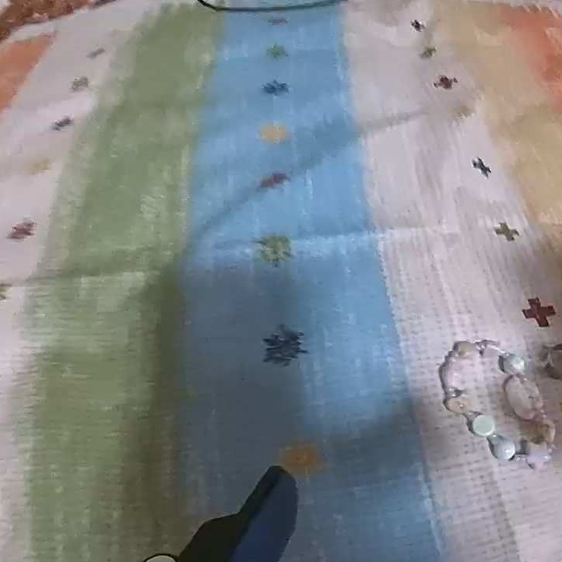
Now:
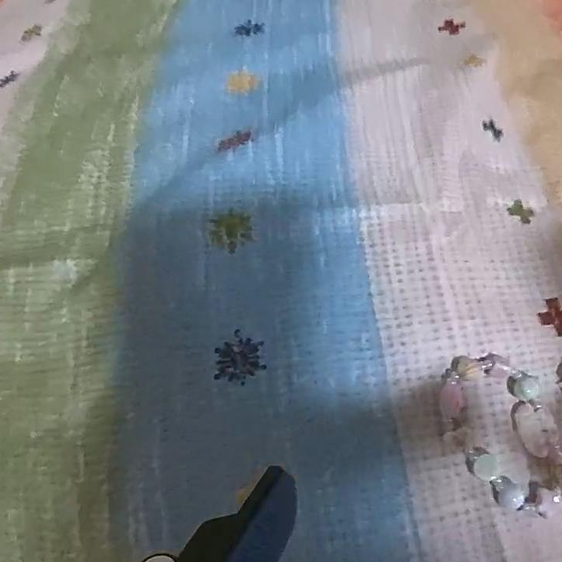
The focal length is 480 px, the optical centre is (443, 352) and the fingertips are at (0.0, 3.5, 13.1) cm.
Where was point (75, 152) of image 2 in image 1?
[135, 187]
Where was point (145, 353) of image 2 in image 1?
[204, 343]
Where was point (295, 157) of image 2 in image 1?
[322, 193]
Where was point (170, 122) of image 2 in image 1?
[216, 165]
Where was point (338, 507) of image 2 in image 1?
[363, 460]
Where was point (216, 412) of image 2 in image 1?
[264, 387]
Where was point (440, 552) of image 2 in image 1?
[448, 495]
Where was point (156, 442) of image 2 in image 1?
[212, 412]
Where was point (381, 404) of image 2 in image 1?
[397, 378]
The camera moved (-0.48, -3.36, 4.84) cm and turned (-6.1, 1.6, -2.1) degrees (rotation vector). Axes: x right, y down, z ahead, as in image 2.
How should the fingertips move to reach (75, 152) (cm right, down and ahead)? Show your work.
In image 1: (135, 187)
Lens distortion: too large to triangulate
Depth ~ 18.6 cm
Right of the camera ~ -20.0 cm
Down from the camera ~ -10.9 cm
Offset = (right, down, depth) - fingertips = (-20.0, -10.9, 18.6) - (0.0, 3.5, 13.1) = (-20.0, -14.4, 5.5) cm
Would closing now pinch that exact spot? no
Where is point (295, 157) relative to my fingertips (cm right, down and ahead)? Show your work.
In image 1: (322, 193)
Lens distortion: too large to triangulate
Depth ~ 21.5 cm
Right of the camera ~ -7.3 cm
Down from the camera ~ -9.6 cm
Offset = (right, down, depth) - fingertips = (-7.3, -9.6, 21.5) - (0.0, 3.5, 13.1) = (-7.3, -13.1, 8.4) cm
Would closing now pinch that exact spot? no
